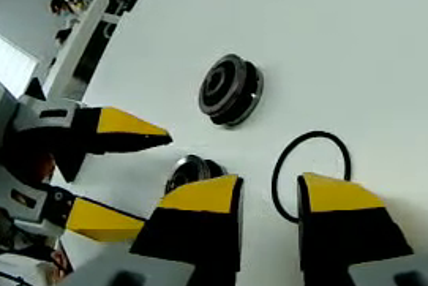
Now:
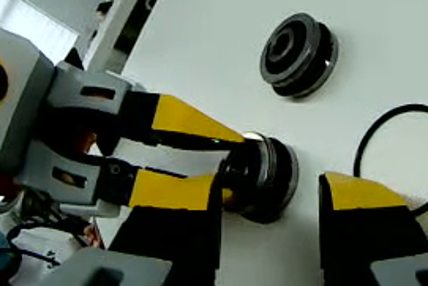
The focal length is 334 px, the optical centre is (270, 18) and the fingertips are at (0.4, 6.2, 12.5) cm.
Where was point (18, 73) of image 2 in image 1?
out of view
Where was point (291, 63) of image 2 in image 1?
[222, 97]
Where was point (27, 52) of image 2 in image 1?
out of view
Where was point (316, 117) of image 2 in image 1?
[244, 142]
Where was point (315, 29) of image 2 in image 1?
[242, 67]
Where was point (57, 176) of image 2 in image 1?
[14, 197]
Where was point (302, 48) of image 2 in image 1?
[231, 84]
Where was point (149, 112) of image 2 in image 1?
[95, 123]
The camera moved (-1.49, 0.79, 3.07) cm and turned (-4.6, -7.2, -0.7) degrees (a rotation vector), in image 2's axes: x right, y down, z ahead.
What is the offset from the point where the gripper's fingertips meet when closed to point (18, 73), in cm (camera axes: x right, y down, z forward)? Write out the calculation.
Same point in image 1: out of view, so can't triangulate
Estimated depth ~ 14.3 cm
Right of the camera ~ -13.8 cm
Down from the camera ~ 3.0 cm
From the fingertips = (right, down, depth) - fingertips = (-13.8, 3.0, 14.3) - (0.4, 6.2, 12.5) = (-14.2, -3.2, 1.8) cm
Between the fingers? no
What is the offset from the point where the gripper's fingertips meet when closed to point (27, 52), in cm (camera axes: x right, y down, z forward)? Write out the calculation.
Same point in image 1: out of view, so can't triangulate
Estimated depth ~ 15.3 cm
Right of the camera ~ -13.8 cm
Down from the camera ~ 2.0 cm
From the fingertips = (right, down, depth) - fingertips = (-13.8, 2.0, 15.3) - (0.4, 6.2, 12.5) = (-14.2, -4.2, 2.8) cm
Between the fingers? no
